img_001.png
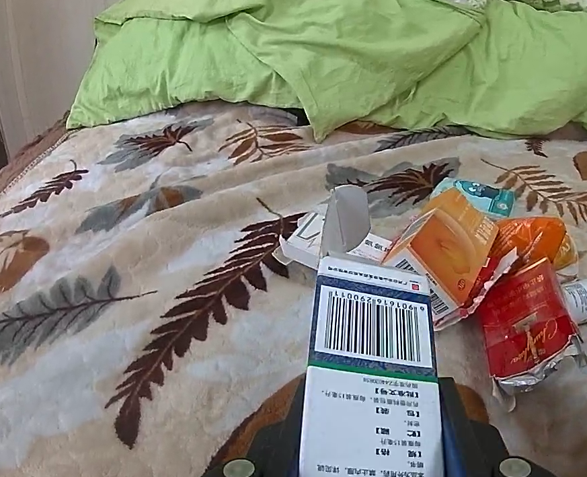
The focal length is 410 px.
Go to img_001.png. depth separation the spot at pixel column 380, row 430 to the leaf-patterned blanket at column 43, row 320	17 centimeters.
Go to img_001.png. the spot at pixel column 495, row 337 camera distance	21 centimeters.
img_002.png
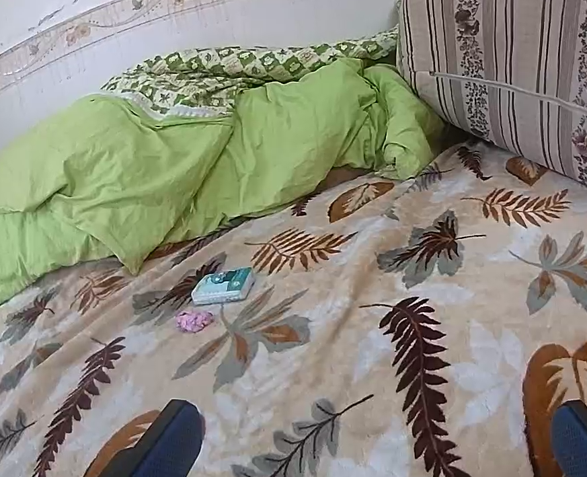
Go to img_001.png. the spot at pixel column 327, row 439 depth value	8 centimeters.
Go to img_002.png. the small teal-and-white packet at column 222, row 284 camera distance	52 centimeters.
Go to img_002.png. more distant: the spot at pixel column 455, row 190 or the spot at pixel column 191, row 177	The spot at pixel column 191, row 177.
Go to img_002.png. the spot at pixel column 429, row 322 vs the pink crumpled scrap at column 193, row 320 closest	The spot at pixel column 429, row 322.
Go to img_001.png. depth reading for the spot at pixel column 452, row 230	25 centimeters.
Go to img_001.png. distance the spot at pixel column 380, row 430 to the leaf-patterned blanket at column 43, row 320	27 centimeters.
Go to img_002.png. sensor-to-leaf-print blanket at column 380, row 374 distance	33 centimeters.
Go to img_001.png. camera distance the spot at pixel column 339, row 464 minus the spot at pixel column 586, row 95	-45 centimeters.
